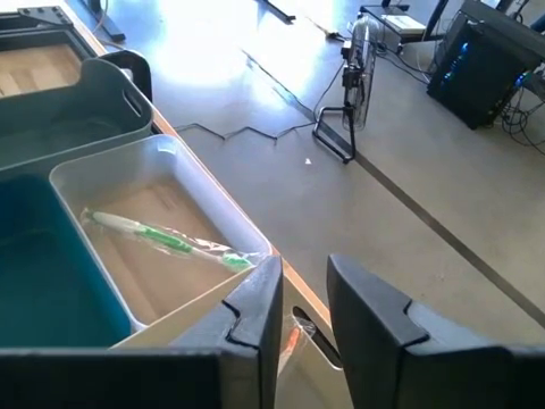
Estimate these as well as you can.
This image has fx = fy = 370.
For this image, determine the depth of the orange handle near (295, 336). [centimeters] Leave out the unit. 28.5
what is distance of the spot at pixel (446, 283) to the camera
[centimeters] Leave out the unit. 155.4
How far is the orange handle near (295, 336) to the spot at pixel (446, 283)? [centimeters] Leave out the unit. 147.8
